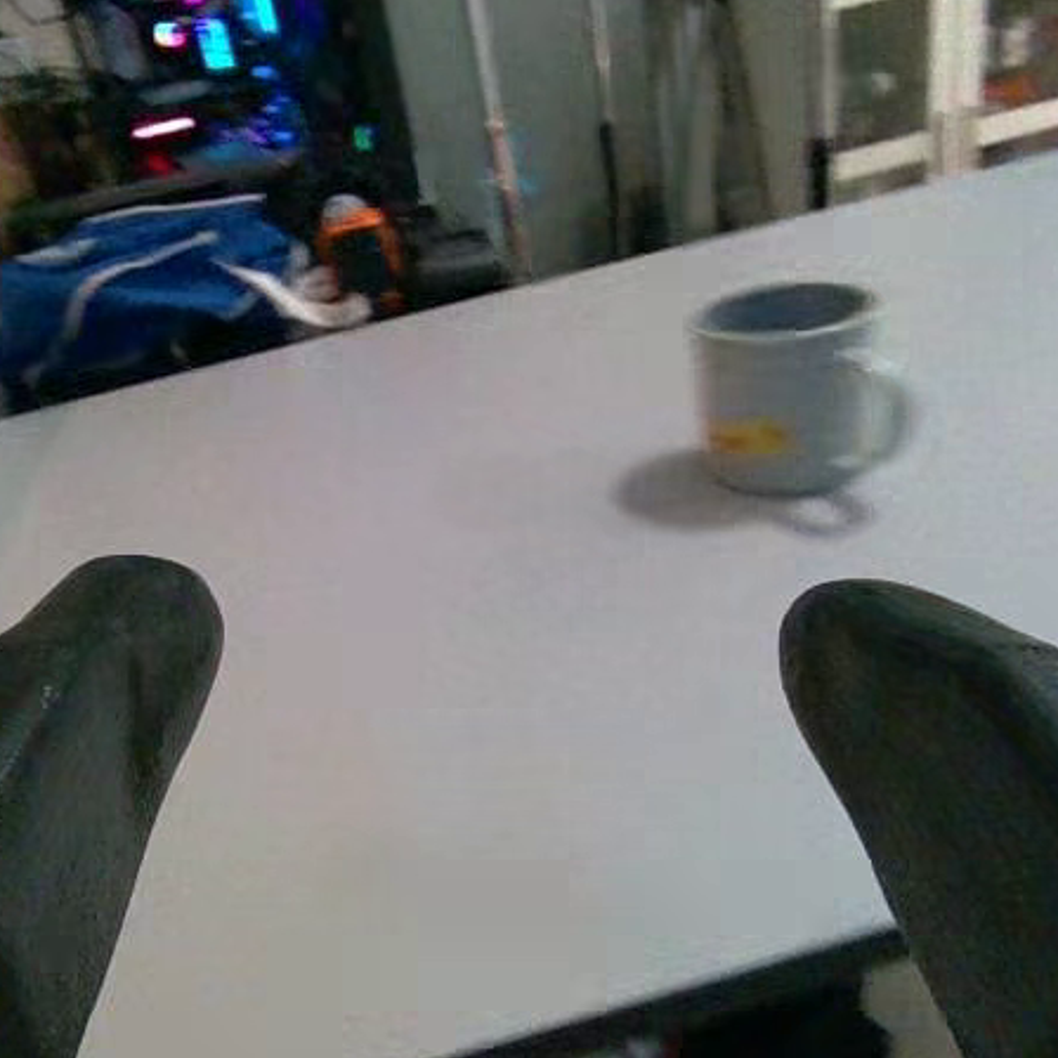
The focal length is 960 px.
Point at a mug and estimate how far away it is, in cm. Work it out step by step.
Location: (787, 386)
Endpoints: (695, 400), (906, 377)
Size in the image = sqrt((906 - 695)**2 + (400 - 377)**2) = 212 px
True size ~ 8.6 cm
Depth = focal length * true size / size in the image = 960 * 8.6 / 212 = 38.9 cm
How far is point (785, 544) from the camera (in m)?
0.382
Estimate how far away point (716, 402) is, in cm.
41.3
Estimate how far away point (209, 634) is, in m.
0.098
